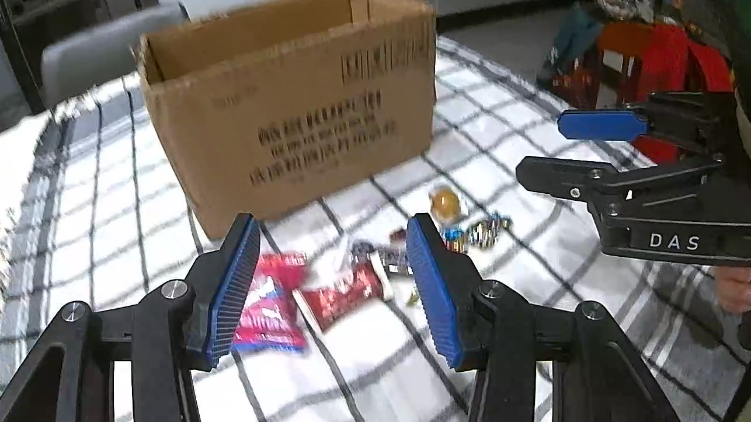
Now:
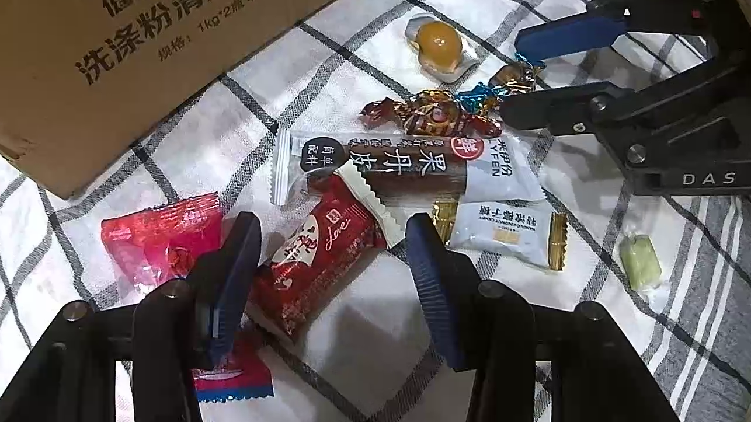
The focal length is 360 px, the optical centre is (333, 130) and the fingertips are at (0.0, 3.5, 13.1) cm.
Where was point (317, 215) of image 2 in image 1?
[353, 273]
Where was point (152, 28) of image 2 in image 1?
[290, 167]
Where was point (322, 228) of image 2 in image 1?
[354, 278]
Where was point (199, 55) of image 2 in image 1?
[310, 186]
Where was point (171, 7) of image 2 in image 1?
[302, 159]
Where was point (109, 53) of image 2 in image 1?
[266, 174]
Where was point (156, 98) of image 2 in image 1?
[282, 202]
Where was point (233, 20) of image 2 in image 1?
[332, 172]
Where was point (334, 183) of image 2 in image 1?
[366, 262]
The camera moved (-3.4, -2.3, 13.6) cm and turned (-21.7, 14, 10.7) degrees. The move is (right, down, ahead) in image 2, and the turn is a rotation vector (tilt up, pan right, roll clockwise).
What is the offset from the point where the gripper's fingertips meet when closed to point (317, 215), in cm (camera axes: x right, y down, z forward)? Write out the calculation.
Same point in image 1: (353, 273)
Lens distortion: too large to triangulate
Depth ≈ 12.3 cm
Right of the camera = (x - centre x) * depth / focal length = (317 - 333) * 12.3 / 360 = -0.5 cm
Down from the camera = (y - centre y) * depth / focal length = (215 - 130) * 12.3 / 360 = 2.9 cm
Offset = (right, down, depth) - fingertips = (-0.5, 2.9, 12.3) - (0.0, 3.5, 13.1) = (-0.5, -0.6, -0.8) cm
Is that point where the fingertips would close? yes
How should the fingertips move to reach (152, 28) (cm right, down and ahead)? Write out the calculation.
Same point in image 1: (290, 167)
Lens distortion: too large to triangulate
Depth ≈ 12.7 cm
Right of the camera ≈ -7.2 cm
Down from the camera ≈ -4.1 cm
Offset = (right, down, depth) - fingertips = (-7.2, -4.1, 12.7) - (0.0, 3.5, 13.1) = (-7.2, -7.6, -0.4) cm
Is that point where the fingertips would close? no
